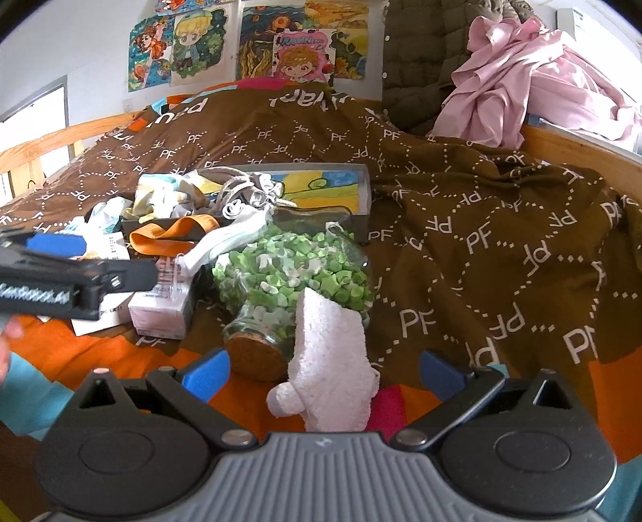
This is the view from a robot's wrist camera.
Is the distance from the camera to the surface at (482, 354) smaller than the distance from the camera to the surface at (488, 74)?
Yes.

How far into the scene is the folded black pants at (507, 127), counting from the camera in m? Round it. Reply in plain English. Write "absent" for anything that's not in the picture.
absent

Depth of the surface at (92, 145) from the viewer in m? Round it. Reply in plain English.
It's roughly 0.61m from the lens.

Give the pixel coordinates of the brown bedspread. Write "absent" for anything that's not in the picture.
(502, 225)

